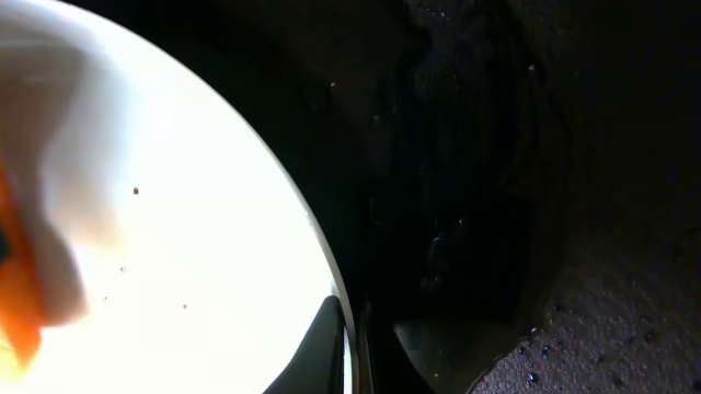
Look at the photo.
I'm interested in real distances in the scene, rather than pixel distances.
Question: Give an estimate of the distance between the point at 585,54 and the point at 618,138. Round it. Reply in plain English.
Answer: Straight-line distance, the point at 585,54 to the point at 618,138: 2cm.

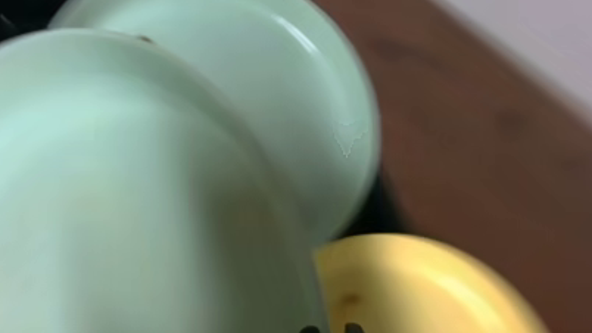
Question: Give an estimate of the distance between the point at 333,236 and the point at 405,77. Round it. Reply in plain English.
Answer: Straight-line distance, the point at 333,236 to the point at 405,77: 19cm.

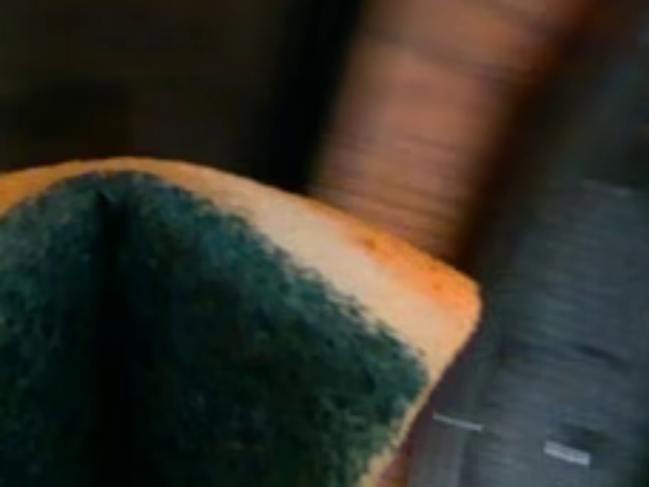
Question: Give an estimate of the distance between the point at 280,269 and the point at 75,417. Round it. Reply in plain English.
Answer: Straight-line distance, the point at 280,269 to the point at 75,417: 2cm.

